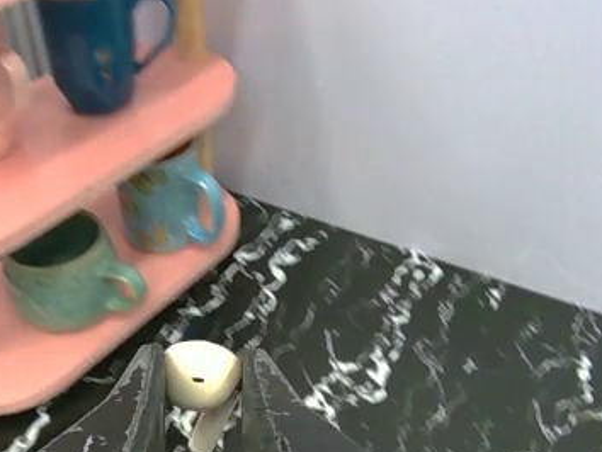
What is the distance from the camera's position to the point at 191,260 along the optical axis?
2.266 feet

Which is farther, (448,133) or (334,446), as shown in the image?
(448,133)

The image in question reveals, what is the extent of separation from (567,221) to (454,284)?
12.5 cm

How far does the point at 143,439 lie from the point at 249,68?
0.664 meters

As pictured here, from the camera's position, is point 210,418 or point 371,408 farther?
point 371,408

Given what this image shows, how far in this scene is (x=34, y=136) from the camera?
55.8 centimetres

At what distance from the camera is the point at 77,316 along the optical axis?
58.0cm

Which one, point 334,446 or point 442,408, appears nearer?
point 334,446

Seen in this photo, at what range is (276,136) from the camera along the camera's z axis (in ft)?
2.499

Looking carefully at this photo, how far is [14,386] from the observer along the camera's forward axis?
550 mm

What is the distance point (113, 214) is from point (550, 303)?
471 millimetres

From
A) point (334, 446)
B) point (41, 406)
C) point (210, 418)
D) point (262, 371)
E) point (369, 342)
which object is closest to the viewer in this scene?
point (334, 446)

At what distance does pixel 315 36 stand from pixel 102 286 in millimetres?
317

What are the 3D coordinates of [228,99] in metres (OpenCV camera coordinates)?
(-0.069, -0.118, 0.630)

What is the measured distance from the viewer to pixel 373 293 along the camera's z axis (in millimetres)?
708

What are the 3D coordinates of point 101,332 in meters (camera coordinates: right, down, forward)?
(-0.187, 0.099, 0.603)

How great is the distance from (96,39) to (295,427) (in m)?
0.504

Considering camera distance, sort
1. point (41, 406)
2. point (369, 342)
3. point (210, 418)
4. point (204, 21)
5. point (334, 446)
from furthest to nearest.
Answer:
1. point (204, 21)
2. point (369, 342)
3. point (41, 406)
4. point (210, 418)
5. point (334, 446)

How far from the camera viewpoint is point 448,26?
60.8 cm

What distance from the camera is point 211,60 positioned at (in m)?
0.683

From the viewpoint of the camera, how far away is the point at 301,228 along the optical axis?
78.8 centimetres

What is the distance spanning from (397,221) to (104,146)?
13.50 inches

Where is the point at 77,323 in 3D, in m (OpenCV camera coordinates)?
(-0.205, 0.089, 0.587)
